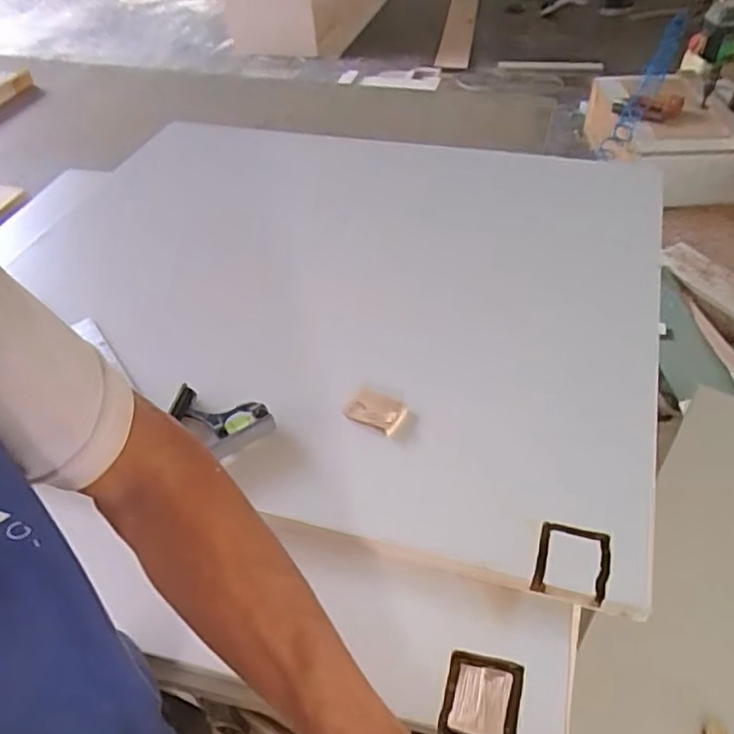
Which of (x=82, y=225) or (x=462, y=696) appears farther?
(x=82, y=225)

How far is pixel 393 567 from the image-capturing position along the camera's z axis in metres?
0.488

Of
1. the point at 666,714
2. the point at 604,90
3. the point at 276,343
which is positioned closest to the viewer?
the point at 666,714

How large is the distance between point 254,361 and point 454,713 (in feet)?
2.580

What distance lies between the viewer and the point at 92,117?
60.62 inches

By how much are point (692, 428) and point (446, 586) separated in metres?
0.510

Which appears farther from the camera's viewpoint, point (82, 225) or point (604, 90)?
point (604, 90)

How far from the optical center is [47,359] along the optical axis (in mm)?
311

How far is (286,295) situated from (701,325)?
50.14 inches

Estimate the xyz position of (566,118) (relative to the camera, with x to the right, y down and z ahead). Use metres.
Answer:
(0.754, -0.930, 2.452)

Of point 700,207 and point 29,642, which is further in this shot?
point 700,207

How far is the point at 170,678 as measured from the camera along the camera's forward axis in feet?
1.488

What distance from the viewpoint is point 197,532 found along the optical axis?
35.4 centimetres

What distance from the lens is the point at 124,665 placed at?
370mm

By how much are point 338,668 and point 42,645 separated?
0.537 ft

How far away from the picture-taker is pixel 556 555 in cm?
47.0

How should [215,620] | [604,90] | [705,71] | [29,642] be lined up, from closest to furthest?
[29,642] → [215,620] → [705,71] → [604,90]

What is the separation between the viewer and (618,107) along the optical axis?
2.200 metres

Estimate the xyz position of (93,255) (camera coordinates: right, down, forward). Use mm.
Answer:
(-460, -186, 1087)

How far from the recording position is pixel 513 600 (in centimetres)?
46.7

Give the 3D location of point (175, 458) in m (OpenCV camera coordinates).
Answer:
(-0.111, 0.054, 0.366)

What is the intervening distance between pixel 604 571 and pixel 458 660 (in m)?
0.127

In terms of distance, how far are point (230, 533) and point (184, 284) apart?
0.787 metres
